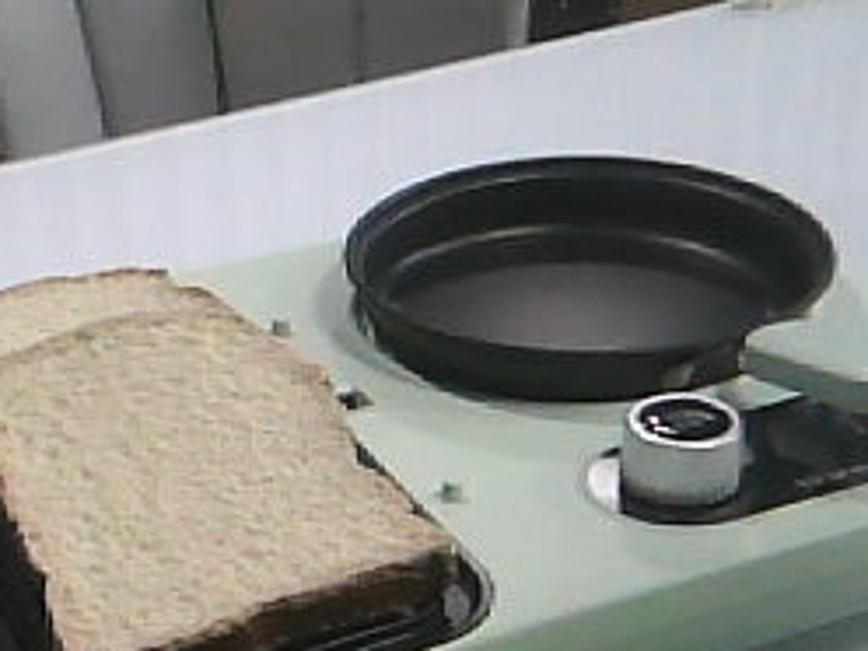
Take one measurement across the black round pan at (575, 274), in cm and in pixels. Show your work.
True span: about 15.7 cm
Opposite edges: (351, 280), (827, 280)
Span in pixels = 827 - 351 = 476 px
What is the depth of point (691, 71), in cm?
96.6
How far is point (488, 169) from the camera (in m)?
0.66
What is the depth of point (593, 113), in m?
0.92
